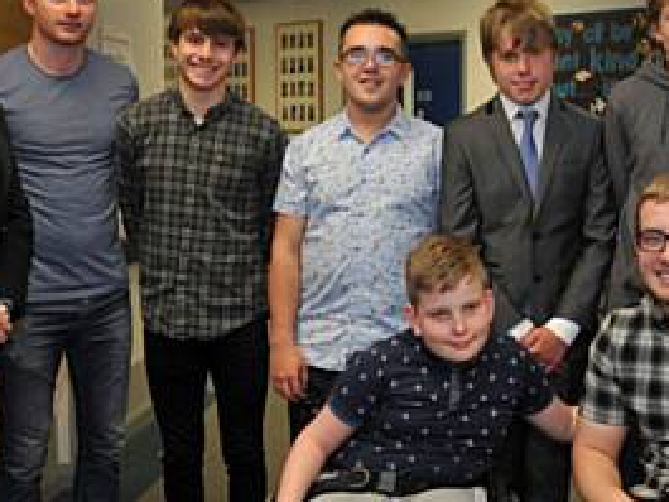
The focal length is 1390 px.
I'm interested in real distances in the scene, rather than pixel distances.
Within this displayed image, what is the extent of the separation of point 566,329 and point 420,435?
504 millimetres

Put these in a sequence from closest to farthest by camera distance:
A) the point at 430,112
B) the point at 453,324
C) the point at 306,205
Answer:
the point at 453,324 → the point at 306,205 → the point at 430,112

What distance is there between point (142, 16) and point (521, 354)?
14.1 ft

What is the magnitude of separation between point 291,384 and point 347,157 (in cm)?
50

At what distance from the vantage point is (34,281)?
3272mm

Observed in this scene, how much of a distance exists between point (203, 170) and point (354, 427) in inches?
38.4

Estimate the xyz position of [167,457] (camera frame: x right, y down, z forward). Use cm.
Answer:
(-41, 51, 345)

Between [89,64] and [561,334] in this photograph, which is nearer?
[561,334]

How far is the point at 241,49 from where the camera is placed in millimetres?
3273

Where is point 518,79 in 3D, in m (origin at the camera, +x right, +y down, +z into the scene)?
(0.38, -0.35, 2.84)

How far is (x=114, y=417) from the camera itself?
349 centimetres

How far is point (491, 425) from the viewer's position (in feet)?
8.04

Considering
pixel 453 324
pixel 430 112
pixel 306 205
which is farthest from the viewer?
pixel 430 112

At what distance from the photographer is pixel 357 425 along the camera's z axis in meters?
2.45

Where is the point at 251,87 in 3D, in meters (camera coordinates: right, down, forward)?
(-0.80, -1.61, 14.06)

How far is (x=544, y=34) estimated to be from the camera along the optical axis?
2846mm

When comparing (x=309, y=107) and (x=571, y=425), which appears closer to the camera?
(x=571, y=425)

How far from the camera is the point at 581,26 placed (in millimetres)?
10040

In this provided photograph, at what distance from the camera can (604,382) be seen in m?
2.35

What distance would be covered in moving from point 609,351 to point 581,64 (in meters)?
8.04

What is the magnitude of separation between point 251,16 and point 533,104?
11.2 metres

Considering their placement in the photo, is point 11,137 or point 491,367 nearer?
point 491,367

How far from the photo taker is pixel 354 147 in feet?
9.83
